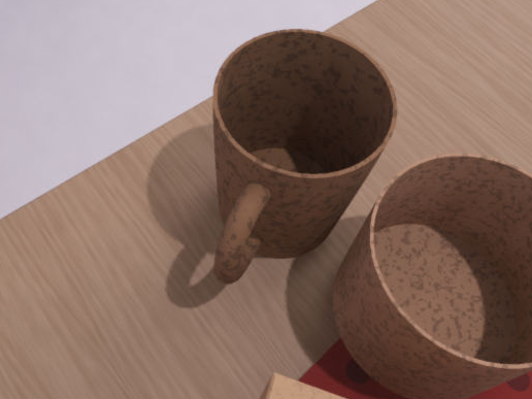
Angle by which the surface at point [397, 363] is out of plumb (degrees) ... 0°
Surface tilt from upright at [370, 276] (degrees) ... 0°
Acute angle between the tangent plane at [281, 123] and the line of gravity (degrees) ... 4°
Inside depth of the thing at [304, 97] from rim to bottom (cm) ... 8.2 cm
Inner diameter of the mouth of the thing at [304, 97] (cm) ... 6.7 cm
